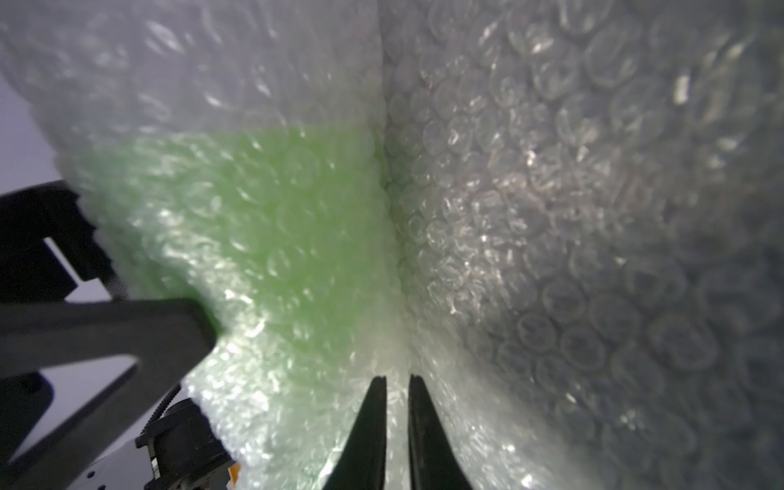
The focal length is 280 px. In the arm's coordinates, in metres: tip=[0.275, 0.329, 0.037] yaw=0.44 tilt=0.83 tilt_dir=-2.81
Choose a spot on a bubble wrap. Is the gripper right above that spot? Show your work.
Bubble wrap: at (584, 148)
Spot straight below the gripper: (450, 349)
Error right in the image ~ 0.033 m
Error up in the image ~ 0.077 m
Image right, in the arm's axes = (cos(yaw), sin(yaw)) = (cos(0.44), sin(0.44)) = (0.905, 0.426)
Image up, in the arm's axes = (-sin(yaw), cos(yaw)) = (-0.426, 0.905)
Move = error right * image right + error up * image up = 0.033 * (0.905, 0.426) + 0.077 * (-0.426, 0.905) = (-0.003, 0.084) m
Goal = tip + move = (0.275, 0.329) + (-0.003, 0.084) = (0.272, 0.413) m
Distance to move = sqrt((-0.003)**2 + 0.084**2) = 0.084 m
Lined up (within 0.02 m)? 0.084 >= 0.02, so no
